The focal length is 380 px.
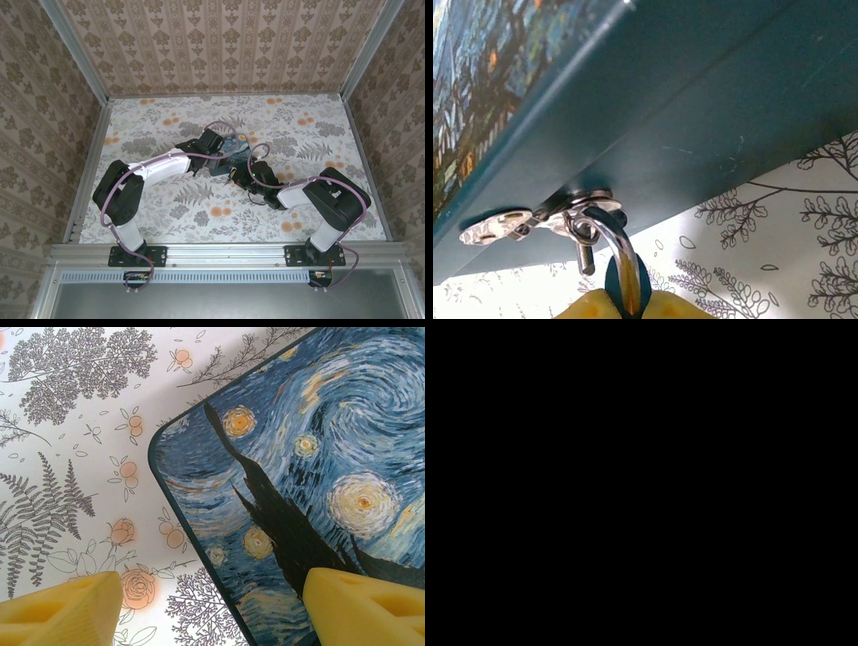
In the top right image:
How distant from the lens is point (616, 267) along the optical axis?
0.290 feet

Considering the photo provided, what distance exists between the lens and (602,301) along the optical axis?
0.084 meters

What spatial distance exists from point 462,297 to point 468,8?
0.298 meters

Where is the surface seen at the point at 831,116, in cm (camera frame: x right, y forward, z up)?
(3.6, 7.5, 0.8)

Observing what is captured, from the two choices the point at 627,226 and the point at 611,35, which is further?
the point at 627,226

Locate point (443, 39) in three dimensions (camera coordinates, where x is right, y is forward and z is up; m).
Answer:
(-0.048, 0.087, 0.028)

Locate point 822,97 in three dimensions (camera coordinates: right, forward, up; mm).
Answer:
(30, 65, 10)

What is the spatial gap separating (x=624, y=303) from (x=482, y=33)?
62 mm

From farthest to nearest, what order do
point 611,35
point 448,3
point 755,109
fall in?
1. point 448,3
2. point 755,109
3. point 611,35

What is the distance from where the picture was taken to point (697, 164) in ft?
0.269

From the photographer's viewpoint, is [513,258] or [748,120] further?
[513,258]

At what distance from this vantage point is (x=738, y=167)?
0.092 metres

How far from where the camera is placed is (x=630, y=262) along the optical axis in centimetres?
8.3

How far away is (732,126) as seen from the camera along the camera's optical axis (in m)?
0.068

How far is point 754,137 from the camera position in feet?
0.247

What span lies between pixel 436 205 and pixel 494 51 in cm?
4.1

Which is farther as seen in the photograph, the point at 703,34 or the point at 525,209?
the point at 525,209

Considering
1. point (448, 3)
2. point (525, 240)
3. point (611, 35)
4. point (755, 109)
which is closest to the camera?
point (611, 35)

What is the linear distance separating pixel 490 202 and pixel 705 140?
4.2 centimetres

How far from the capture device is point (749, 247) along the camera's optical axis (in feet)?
0.347

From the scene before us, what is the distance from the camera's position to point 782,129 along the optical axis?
7.5cm

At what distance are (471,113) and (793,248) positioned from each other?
0.081 meters
